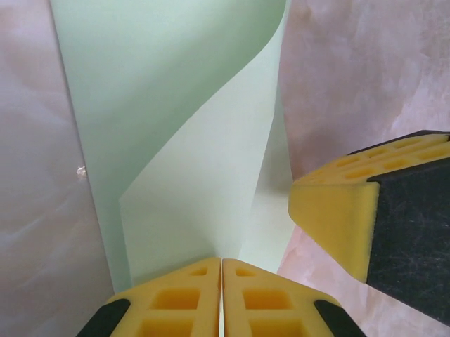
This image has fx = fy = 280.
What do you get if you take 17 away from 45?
Taking 17 away from 45 leaves 28.

Is the sheet at 183,140 leftward or rightward of the gripper?
Left.

Would a 7cm advance of the TCP along its approach vector fall short of the sheet at 183,140? (Y/N)
N.

What's the vertical misalignment between the gripper heading and the sheet at 183,140, seen in the wrist cam in centimeters?
3.5cm up.

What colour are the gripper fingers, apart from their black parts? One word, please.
Yellow

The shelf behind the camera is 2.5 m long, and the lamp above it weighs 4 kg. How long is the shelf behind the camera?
2.5 m

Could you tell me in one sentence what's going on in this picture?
A pale sheet, partly folded over, lies on a pinkish marbled surface with gripper fingers at the bottom and another gripper-like piece on the right.

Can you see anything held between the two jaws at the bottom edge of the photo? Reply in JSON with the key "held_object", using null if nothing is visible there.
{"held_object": null}

